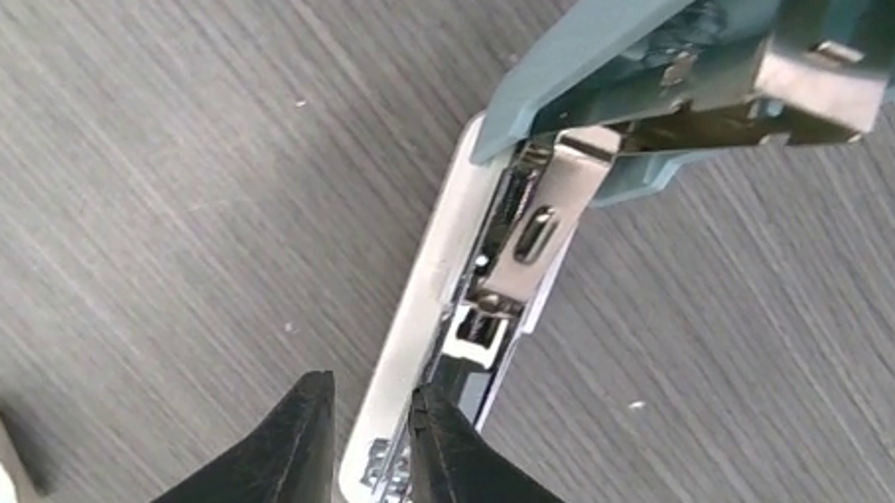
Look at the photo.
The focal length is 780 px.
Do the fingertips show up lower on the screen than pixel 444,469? No.
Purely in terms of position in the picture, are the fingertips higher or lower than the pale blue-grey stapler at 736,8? Lower.
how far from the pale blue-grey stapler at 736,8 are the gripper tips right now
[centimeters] Roughly 9.4 cm.
